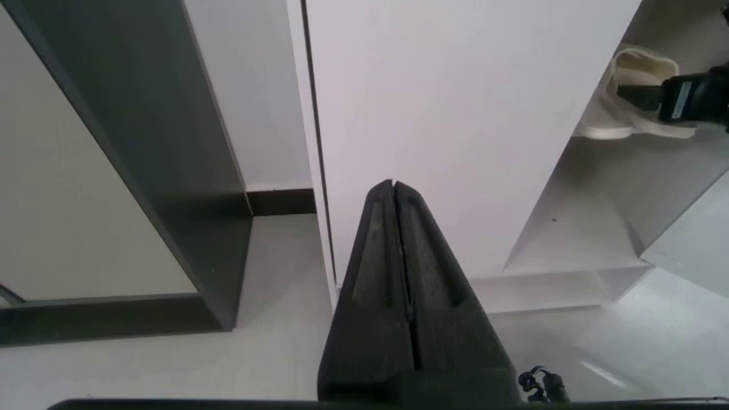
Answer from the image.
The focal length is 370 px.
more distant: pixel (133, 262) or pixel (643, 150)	Pixel (643, 150).
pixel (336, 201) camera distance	40.2 cm.
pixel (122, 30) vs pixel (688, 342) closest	Pixel (122, 30).
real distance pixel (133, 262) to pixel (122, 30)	26.2 cm.
